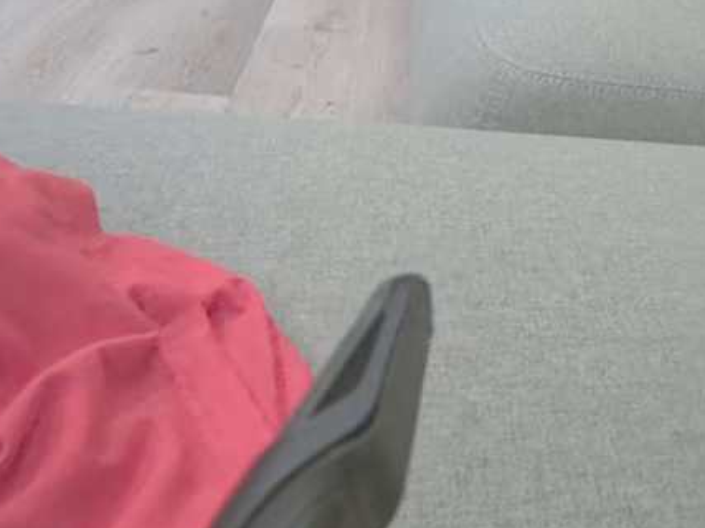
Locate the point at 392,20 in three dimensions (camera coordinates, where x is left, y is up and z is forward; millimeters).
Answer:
(-77, 481, 1610)

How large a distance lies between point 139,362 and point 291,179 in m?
0.143

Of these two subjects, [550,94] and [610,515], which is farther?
[550,94]

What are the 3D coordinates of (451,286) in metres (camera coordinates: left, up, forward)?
(-0.036, -0.008, 0.295)

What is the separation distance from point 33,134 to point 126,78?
951mm

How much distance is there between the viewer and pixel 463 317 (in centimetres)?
28.1

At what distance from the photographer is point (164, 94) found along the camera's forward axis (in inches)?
50.22

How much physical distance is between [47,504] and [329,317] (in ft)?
0.351

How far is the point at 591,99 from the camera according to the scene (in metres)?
0.596

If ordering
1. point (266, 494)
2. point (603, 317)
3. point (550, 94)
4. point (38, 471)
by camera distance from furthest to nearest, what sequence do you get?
point (550, 94)
point (603, 317)
point (38, 471)
point (266, 494)

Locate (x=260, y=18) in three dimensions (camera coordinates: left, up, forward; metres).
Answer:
(0.163, 0.454, 1.567)

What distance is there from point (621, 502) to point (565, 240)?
0.431 ft

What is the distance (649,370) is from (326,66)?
1.205m

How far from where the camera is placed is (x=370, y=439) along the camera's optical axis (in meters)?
0.084

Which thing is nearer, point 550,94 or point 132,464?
point 132,464

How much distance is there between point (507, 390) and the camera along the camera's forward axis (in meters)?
0.253

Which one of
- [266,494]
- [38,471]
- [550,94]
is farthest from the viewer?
[550,94]

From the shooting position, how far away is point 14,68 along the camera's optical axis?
4.362 ft

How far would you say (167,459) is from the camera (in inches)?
8.58

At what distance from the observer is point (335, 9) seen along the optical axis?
5.354ft

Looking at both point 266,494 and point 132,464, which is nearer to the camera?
point 266,494

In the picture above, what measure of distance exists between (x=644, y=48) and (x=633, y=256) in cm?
36.9

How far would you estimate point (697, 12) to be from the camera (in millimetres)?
654
